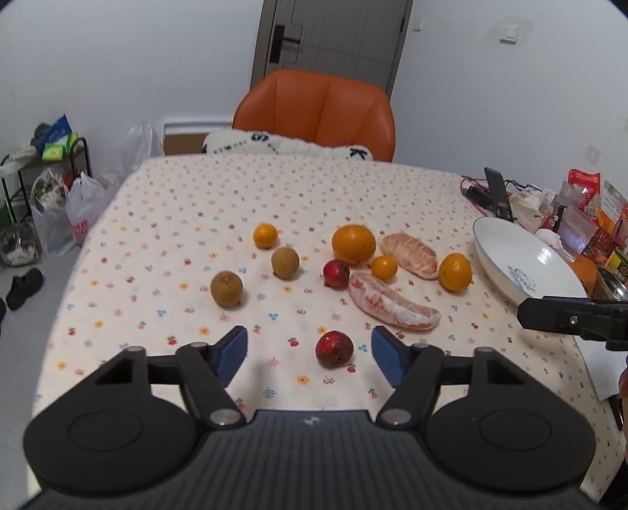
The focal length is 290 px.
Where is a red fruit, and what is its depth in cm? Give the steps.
Pixel: (334, 348)
Edge pixels: (324, 367), (343, 333)
Apparent span = √((343 − 324)² + (367 − 333)²) = 39 px
Real span ≈ 2.7 cm
Distance from the camera = focal length × real span ÷ apparent span = 290 × 2.7 ÷ 39 = 20.1 cm
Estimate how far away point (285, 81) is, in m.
0.770
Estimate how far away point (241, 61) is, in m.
1.304
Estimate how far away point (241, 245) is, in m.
0.288
